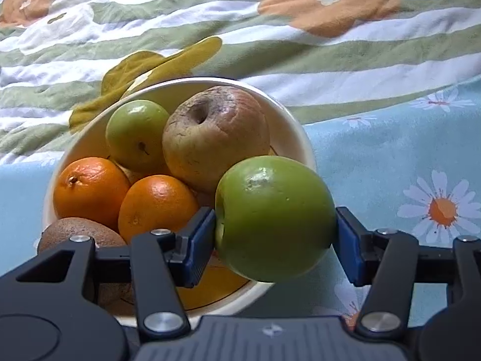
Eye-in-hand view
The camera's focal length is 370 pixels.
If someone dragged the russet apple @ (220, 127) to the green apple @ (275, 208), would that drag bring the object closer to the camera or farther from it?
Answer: closer
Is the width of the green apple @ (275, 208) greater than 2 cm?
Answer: yes
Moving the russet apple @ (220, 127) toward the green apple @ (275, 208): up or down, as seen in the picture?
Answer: down
